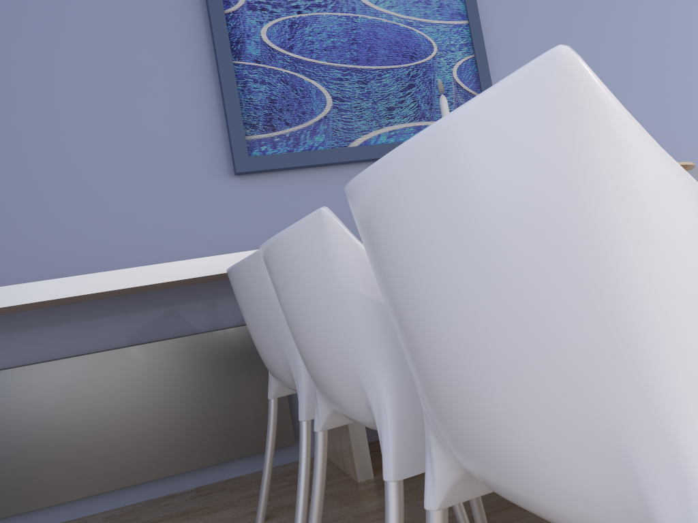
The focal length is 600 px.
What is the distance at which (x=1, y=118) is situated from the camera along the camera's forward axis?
7.39ft

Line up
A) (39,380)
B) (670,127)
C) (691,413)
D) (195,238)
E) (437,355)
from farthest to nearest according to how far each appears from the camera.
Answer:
(670,127) → (195,238) → (39,380) → (437,355) → (691,413)

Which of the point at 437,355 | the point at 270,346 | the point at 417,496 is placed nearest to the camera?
the point at 437,355

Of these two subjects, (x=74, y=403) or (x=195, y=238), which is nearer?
(x=74, y=403)

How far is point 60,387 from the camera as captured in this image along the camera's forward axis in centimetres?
216

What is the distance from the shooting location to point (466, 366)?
20.4 inches

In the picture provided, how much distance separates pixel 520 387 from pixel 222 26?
92.5 inches

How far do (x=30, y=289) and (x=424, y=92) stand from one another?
1.79m

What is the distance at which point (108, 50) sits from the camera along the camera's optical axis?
2392mm

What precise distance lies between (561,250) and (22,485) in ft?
7.38

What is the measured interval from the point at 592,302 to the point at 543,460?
0.50 ft

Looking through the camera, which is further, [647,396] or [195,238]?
[195,238]

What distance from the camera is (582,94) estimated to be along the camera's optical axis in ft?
1.25

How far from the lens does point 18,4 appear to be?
231cm

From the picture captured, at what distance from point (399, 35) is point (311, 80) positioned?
48 centimetres

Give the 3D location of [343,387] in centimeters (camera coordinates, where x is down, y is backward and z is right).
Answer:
(21, -101, -1)

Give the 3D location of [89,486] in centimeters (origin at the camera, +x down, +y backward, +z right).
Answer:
(80, -216, -93)

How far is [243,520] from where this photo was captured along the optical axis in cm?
189

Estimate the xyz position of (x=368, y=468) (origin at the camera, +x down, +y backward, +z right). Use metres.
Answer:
(0.71, -2.08, 0.07)

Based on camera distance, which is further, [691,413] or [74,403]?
[74,403]

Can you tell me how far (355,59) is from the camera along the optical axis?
264cm

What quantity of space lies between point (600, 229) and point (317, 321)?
660 mm

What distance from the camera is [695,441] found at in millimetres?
387
